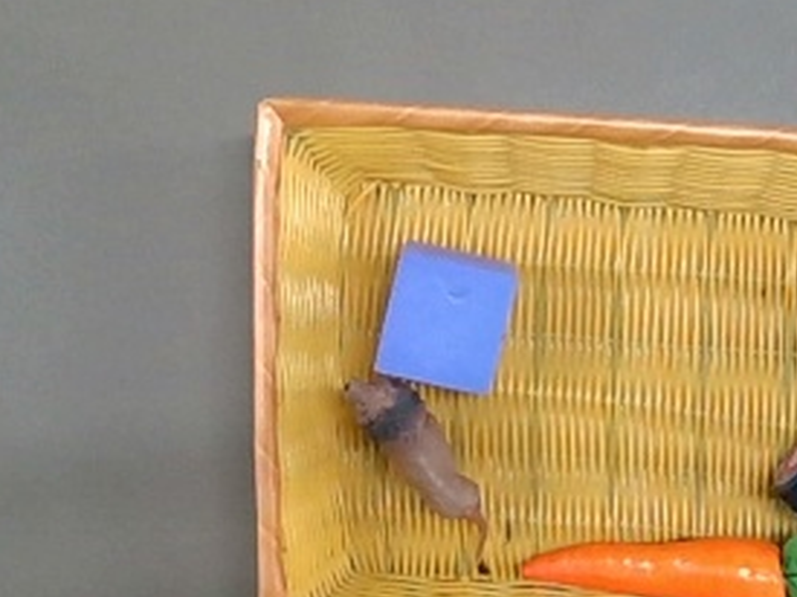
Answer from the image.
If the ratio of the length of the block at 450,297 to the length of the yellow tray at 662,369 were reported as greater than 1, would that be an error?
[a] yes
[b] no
[a]
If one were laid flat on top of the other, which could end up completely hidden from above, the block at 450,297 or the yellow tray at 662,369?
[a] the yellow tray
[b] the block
[b]
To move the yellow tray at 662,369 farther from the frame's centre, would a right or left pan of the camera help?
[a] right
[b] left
[b]
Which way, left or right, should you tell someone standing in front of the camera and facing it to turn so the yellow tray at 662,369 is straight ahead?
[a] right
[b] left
[b]
